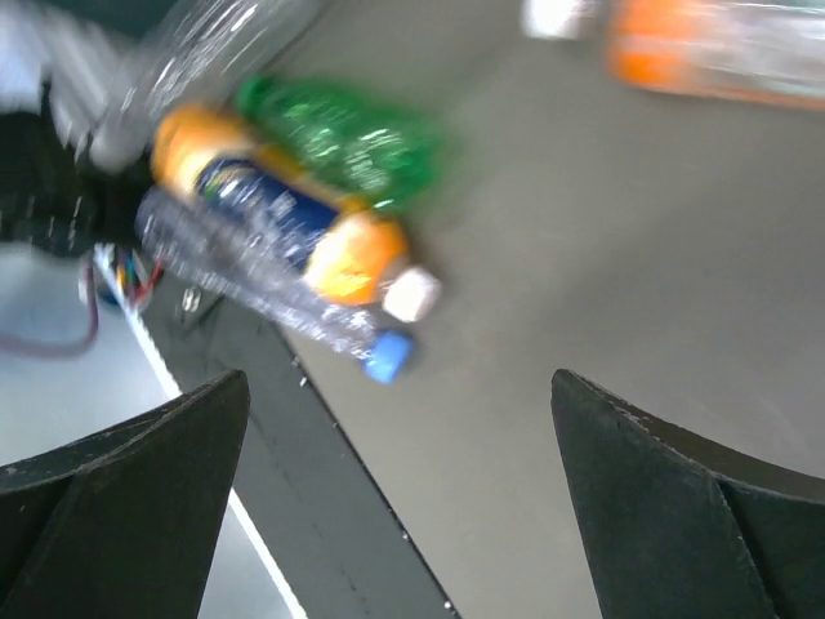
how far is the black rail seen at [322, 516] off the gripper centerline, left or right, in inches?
Left: 2.5 inches
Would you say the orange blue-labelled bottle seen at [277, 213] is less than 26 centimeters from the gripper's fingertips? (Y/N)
Y
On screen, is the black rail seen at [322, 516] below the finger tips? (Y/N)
Y
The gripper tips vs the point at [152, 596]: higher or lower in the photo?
Higher
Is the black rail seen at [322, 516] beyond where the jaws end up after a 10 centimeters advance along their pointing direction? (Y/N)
N
